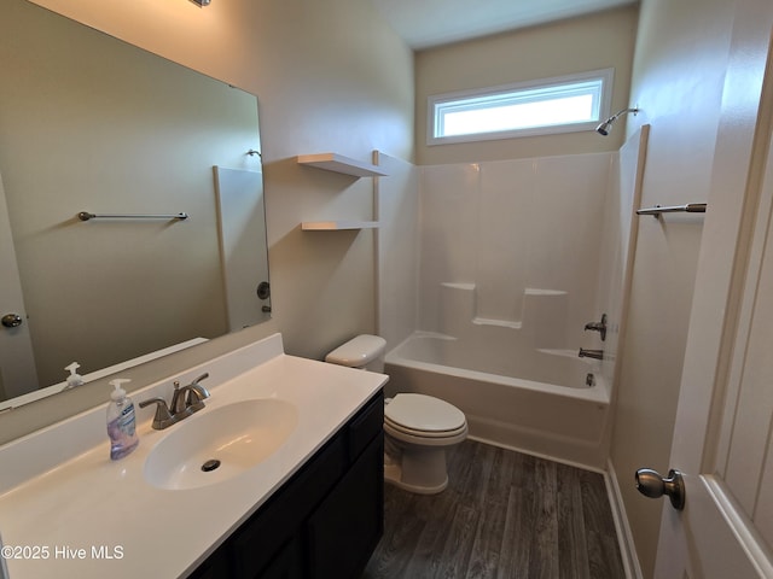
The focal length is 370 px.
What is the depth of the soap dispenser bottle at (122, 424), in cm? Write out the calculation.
Endpoints: (116, 378), (124, 457)
Physical size ~ 20.3 cm
Apparent size = sqrt((124 - 116)**2 + (457 - 378)**2) = 79 px
Depth = focal length * physical size / apparent size = 370 * 20.3 / 79 = 95.1 cm
